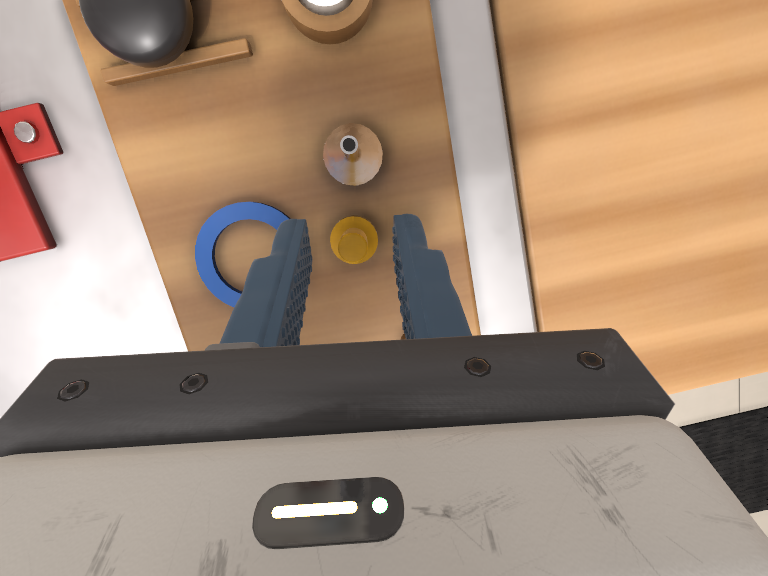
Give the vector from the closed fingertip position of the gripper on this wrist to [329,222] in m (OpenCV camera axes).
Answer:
(-0.015, -0.013, 0.042)

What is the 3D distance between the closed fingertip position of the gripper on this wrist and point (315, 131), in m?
0.066

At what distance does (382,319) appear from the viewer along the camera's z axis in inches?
8.60

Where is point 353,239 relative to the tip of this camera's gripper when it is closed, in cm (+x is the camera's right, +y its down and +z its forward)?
(0.0, -0.1, 1.1)

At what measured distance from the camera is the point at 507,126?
20.9cm

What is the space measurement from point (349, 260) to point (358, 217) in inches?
1.16

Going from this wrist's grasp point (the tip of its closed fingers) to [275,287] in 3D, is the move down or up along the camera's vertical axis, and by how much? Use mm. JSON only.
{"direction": "down", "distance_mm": 20}

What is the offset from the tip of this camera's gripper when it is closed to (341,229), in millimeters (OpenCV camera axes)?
(-8, -8, 32)

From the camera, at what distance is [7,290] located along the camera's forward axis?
21.7 cm

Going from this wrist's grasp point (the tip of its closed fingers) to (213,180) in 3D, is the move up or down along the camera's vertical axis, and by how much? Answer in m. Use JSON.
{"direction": "up", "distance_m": 0.033}

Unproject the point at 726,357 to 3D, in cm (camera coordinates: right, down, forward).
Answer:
(21.1, 4.3, 24.8)

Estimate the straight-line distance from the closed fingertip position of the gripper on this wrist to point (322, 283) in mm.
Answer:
56

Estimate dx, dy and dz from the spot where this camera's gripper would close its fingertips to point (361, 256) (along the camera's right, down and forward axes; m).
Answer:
(0.003, 0.006, 0.013)

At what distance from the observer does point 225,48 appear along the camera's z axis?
0.579 ft

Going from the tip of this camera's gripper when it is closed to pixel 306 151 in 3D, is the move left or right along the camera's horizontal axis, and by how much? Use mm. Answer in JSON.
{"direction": "left", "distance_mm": 25}

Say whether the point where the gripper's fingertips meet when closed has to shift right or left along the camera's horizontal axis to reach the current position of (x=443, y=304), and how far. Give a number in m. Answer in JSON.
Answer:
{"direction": "right", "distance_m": 0.029}

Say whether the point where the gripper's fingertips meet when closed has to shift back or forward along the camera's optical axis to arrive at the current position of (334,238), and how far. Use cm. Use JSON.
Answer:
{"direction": "forward", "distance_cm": 3.3}

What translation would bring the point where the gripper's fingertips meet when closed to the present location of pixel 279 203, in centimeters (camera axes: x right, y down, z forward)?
(-3.9, -2.2, 3.8)

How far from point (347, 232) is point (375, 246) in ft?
0.077
